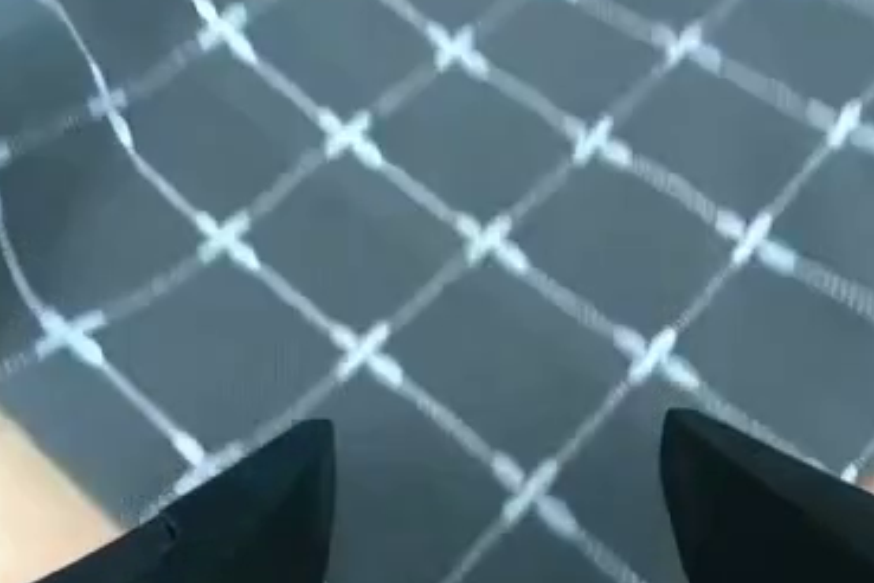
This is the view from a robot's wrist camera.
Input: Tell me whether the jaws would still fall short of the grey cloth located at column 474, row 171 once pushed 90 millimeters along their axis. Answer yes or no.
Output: No.
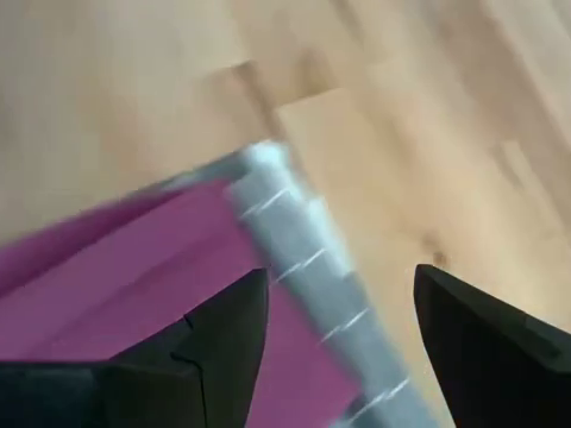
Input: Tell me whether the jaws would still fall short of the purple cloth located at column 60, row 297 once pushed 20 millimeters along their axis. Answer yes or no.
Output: Yes.
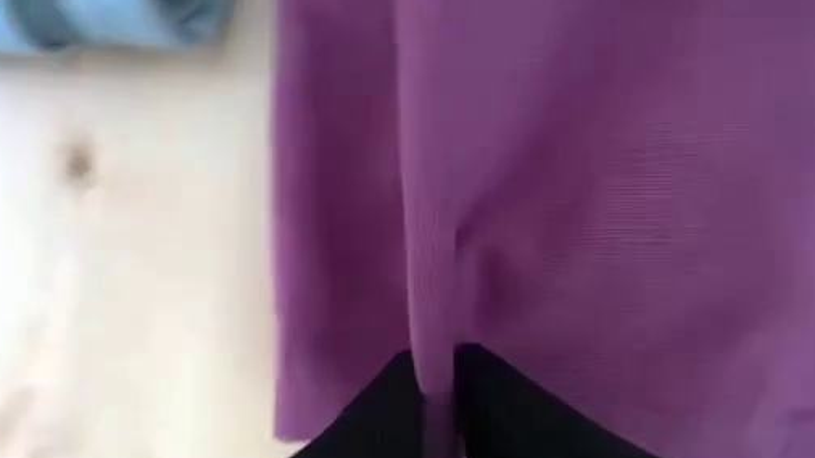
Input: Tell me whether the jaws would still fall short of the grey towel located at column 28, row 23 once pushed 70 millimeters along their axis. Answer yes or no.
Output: No.
